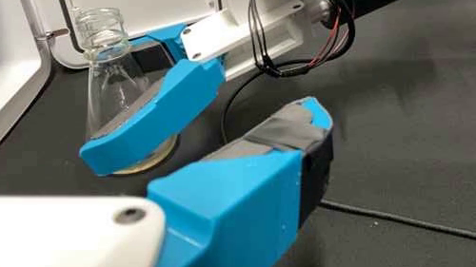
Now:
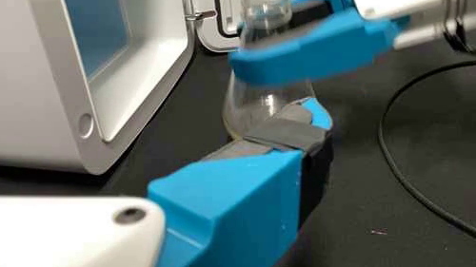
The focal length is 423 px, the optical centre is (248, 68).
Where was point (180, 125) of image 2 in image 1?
[31, 146]
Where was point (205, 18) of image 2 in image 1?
[57, 36]
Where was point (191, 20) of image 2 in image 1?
[43, 40]
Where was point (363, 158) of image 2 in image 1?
[203, 146]
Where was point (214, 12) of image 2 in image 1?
[67, 30]
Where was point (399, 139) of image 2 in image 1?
[236, 124]
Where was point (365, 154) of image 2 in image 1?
[205, 142]
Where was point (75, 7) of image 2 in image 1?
out of view
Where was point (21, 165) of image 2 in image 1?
out of view
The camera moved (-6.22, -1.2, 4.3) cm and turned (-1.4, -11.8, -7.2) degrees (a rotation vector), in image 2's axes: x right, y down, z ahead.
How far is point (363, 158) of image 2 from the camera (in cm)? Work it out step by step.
Match in image 1: (203, 146)
Lens distortion: small
Corrected for the turn = (203, 146) rotated by (1.4, 11.8, 7.2) degrees = (281, 134)
Parallax in x = 281 - 363 = -82 px
Pixels from centre = 281 - 248 = 33 px
Depth = (focal length · move right - pixels from centre · move ahead) / parallax = (423 · (-6.22) - 33 · 4.3) / (-82) = (-2631.06 - 141.9) / (-82) = -2772.96 / (-82) = 33.8 cm
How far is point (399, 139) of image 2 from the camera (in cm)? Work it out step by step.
Match in image 1: (236, 124)
Lens distortion: small
Corrected for the turn = (236, 124) rotated by (1.4, 11.8, 7.2) degrees = (317, 118)
Parallax in x = 317 - 399 = -82 px
Pixels from centre = 317 - 248 = 69 px
Depth = (focal length · move right - pixels from centre · move ahead) / parallax = (423 · (-6.22) - 69 · 4.3) / (-82) = (-2631.06 - 296.7) / (-82) = -2927.76 / (-82) = 35.7 cm
